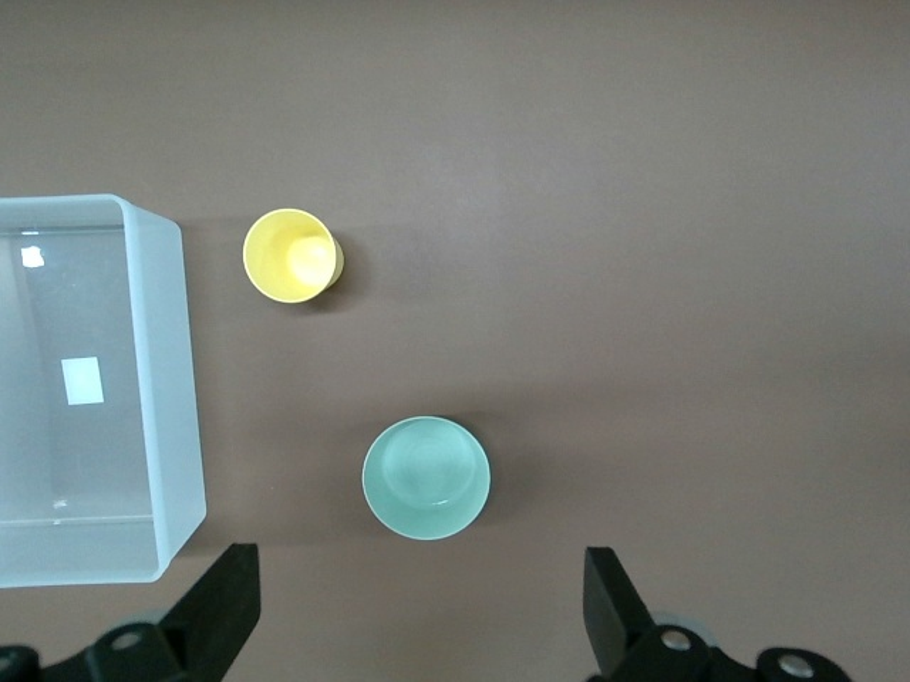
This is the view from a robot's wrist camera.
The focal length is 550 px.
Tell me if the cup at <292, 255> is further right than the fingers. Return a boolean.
False
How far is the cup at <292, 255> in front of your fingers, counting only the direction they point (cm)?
Around 37.3 centimeters.
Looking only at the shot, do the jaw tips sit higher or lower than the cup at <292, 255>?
Lower.
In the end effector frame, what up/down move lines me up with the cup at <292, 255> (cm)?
Up by 11.8 centimeters.
